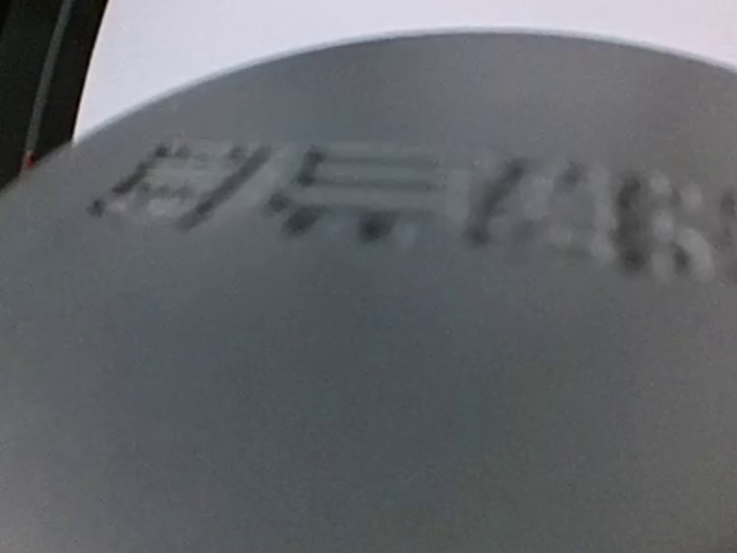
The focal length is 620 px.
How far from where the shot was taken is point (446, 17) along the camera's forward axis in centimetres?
67.3

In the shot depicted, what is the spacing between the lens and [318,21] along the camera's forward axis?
2.403ft

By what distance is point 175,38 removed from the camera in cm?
81.3

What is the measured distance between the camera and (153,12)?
2.742ft

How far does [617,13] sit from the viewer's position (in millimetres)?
602
